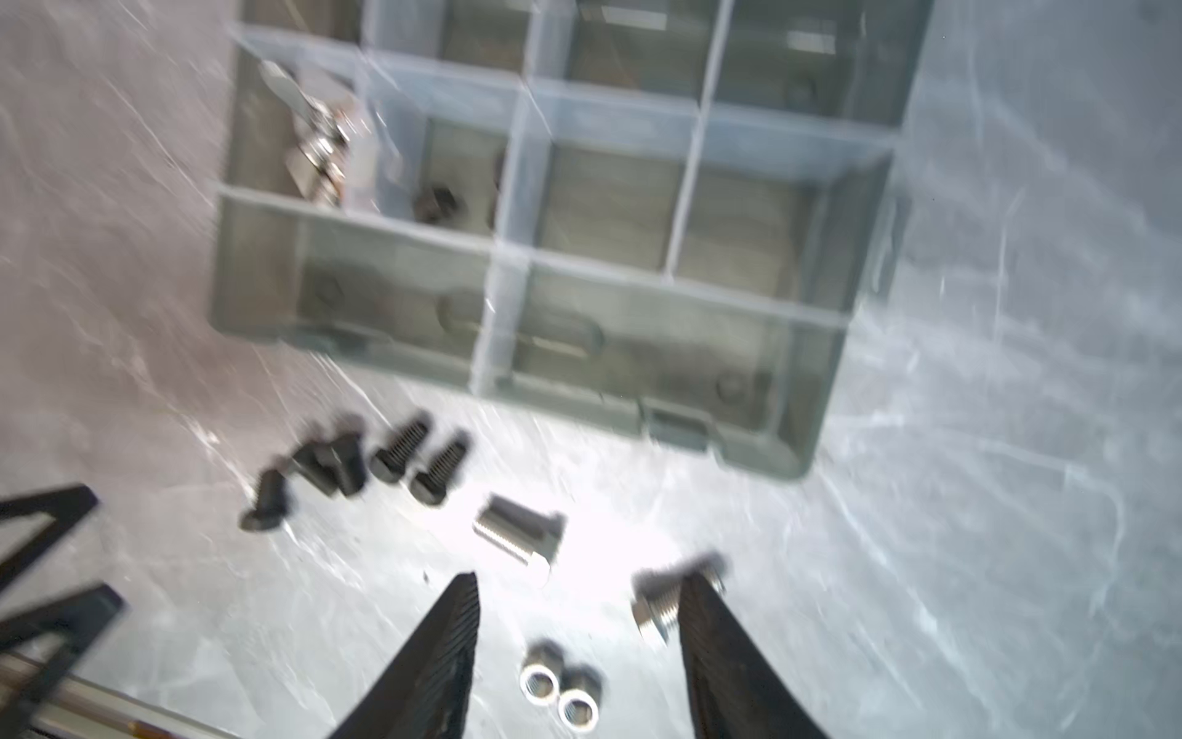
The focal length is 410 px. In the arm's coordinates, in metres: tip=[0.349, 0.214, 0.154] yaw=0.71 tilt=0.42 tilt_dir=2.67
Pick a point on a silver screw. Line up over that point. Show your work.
Silver screw: pixel (531, 547)
Where the gripper would land: (615, 433)
Gap right in the picture ≈ -0.045 m
Gap up in the picture ≈ -0.058 m
Picture right, in the arm's axes = (cos(yaw), sin(yaw)) = (cos(0.71), sin(0.71)) = (0.758, 0.652)
Picture up, in the arm's axes = (-sin(yaw), cos(yaw)) = (-0.652, 0.758)
Move = gap right × picture right + gap up × picture up = -0.045 × (0.758, 0.652) + (-0.058) × (-0.652, 0.758) = (0.004, -0.073) m
Goal = tip + move = (0.349, 0.214) + (0.004, -0.073) = (0.353, 0.141) m
Length of the move = √(0.004² + (-0.073)²) = 0.073 m
Lined up before moving (within 0.02 m)? 0.073 ≥ 0.02, so no
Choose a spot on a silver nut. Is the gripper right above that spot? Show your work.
Silver nut: pixel (543, 663)
Where the gripper would land: (615, 433)
Gap right in the picture ≈ -0.041 m
Gap up in the picture ≈ -0.129 m
Picture right, in the arm's axes = (cos(yaw), sin(yaw)) = (cos(0.71), sin(0.71)) = (0.758, 0.652)
Picture up, in the arm's axes = (-sin(yaw), cos(yaw)) = (-0.652, 0.758)
Move = gap right × picture right + gap up × picture up = -0.041 × (0.758, 0.652) + (-0.129) × (-0.652, 0.758) = (0.053, -0.125) m
Goal = tip + move = (0.349, 0.214) + (0.053, -0.125) = (0.402, 0.089) m
Length of the move = √(0.053² + (-0.125)²) = 0.136 m
Lined up (within 0.02 m)? 0.136 ≥ 0.02, so no
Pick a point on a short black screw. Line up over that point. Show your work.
Short black screw: pixel (388, 463)
Where the gripper would land: (615, 433)
Gap right in the picture ≈ -0.128 m
Gap up in the picture ≈ -0.018 m
Picture right, in the arm's axes = (cos(yaw), sin(yaw)) = (cos(0.71), sin(0.71)) = (0.758, 0.652)
Picture up, in the arm's axes = (-sin(yaw), cos(yaw)) = (-0.652, 0.758)
Move = gap right × picture right + gap up × picture up = -0.128 × (0.758, 0.652) + (-0.018) × (-0.652, 0.758) = (-0.085, -0.097) m
Goal = tip + move = (0.349, 0.214) + (-0.085, -0.097) = (0.264, 0.117) m
Length of the move = √((-0.085)² + (-0.097)²) = 0.129 m
Lined up before moving (within 0.02 m)? 0.129 ≥ 0.02, so no
